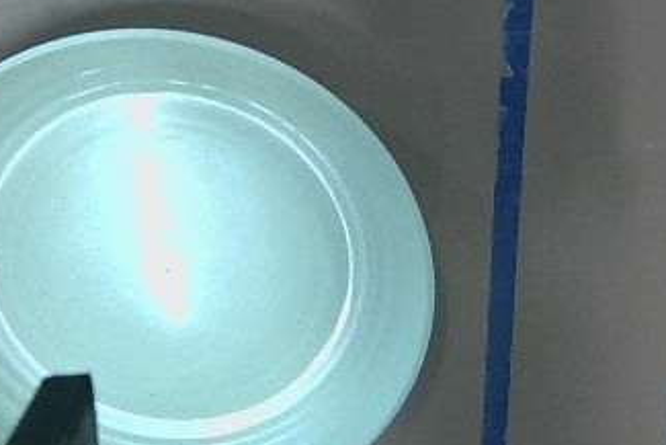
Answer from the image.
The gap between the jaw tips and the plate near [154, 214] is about 202 millimeters.
